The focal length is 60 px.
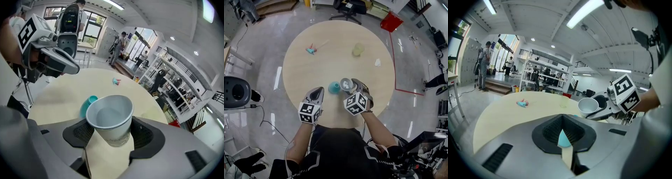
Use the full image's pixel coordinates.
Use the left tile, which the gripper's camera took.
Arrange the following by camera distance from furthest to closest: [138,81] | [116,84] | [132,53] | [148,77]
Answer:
1. [132,53]
2. [138,81]
3. [148,77]
4. [116,84]

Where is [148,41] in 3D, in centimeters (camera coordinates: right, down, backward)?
(377.3, -493.0, -425.1)

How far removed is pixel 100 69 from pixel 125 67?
2.829 metres

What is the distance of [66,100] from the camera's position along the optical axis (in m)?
0.224

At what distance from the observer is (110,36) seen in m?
2.564

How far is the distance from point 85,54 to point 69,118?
2707 mm

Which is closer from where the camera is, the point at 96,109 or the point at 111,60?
the point at 96,109

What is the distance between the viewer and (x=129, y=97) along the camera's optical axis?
425 mm

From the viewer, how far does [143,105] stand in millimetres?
420

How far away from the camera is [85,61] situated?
2.363 metres

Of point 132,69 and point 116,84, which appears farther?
point 132,69

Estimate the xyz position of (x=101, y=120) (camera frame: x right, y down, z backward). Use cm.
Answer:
(-1.8, 5.4, -9.1)

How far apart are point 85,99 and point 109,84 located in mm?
216

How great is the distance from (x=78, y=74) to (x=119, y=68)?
275.6 centimetres

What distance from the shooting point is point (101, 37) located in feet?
8.367

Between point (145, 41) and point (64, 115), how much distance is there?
714.0cm

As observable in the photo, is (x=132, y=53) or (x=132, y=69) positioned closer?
(x=132, y=69)

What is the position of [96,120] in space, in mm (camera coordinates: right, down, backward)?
(-27, 52, -88)

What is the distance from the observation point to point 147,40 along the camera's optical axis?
13.473ft

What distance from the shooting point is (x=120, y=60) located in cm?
368.3

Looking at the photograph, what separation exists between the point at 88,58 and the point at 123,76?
1448 mm

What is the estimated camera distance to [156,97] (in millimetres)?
1063

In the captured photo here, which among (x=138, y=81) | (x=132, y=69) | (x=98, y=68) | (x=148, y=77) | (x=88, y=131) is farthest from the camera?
(x=132, y=69)
